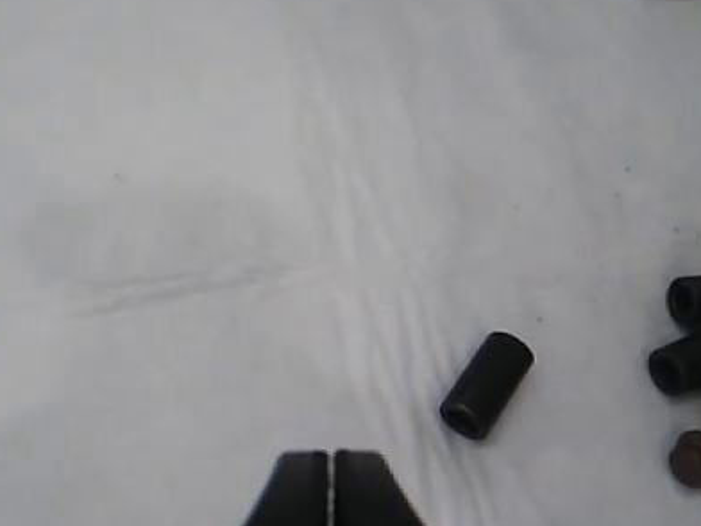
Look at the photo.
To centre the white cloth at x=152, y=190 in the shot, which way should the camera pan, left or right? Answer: left
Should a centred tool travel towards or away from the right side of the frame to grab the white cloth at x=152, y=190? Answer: away from
